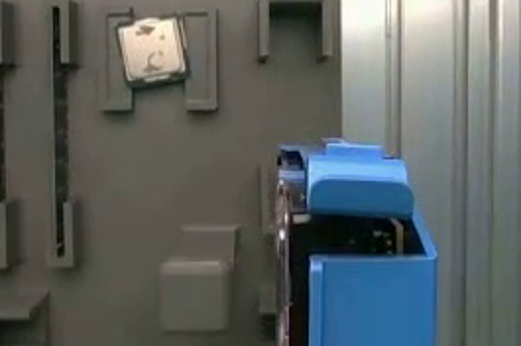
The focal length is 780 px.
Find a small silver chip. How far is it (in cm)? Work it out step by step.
Position in the image: (154, 50)
Edges: (149, 18), (157, 82)
Span in pixels = sqrt((157 - 149)^2 + (82 - 18)^2) = 64 px
Real span ≈ 3.6 cm
Depth = focal length * real span / span in pixels = 780 * 3.6 / 64 = 43.9 cm
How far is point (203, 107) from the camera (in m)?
0.434
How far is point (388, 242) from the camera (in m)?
0.125
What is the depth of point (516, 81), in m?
0.462
